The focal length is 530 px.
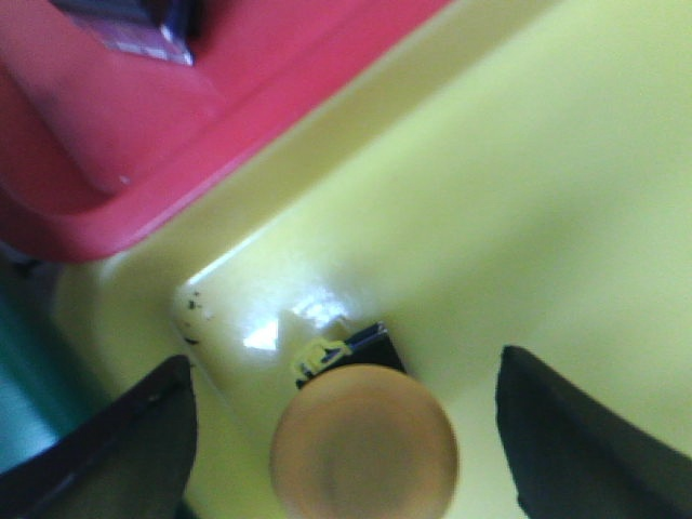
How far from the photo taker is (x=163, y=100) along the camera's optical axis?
0.189 m

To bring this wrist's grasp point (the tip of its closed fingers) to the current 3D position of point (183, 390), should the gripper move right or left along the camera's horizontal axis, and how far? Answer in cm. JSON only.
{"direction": "left", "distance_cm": 3.4}

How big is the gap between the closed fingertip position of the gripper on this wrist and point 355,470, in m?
0.017

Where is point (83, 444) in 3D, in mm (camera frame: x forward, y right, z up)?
(79, -38, -29)

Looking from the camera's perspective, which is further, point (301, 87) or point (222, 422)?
point (222, 422)

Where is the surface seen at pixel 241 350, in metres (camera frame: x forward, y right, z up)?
(0.184, -0.035, -0.036)

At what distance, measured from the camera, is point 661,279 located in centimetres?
17.6

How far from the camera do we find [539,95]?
0.593ft

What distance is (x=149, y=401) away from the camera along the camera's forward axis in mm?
91

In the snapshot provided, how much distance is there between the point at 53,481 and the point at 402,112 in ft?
0.481

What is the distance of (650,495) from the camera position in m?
0.063

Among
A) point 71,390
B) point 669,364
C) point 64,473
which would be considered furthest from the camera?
point 669,364

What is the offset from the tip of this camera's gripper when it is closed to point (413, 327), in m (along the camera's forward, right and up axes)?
(0.064, 0.021, 0.005)

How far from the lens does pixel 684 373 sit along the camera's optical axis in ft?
0.572

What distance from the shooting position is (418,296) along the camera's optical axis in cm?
18.1

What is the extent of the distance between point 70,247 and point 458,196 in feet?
0.401

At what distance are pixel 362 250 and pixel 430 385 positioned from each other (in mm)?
51

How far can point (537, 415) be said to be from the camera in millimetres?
95

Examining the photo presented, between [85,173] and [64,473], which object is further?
[85,173]

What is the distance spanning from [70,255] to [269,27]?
101 millimetres

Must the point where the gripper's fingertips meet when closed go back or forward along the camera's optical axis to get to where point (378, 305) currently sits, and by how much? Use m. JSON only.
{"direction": "forward", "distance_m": 0.065}

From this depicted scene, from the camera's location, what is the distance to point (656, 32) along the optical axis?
17.9 cm

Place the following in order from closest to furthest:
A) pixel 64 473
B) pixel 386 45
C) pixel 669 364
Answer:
pixel 64 473 → pixel 386 45 → pixel 669 364

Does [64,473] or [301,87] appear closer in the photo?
[64,473]

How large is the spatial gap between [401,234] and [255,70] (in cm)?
7.6

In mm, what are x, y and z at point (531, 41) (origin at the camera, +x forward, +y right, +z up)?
(181, 64, 69)

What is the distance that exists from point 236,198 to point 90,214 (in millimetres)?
42
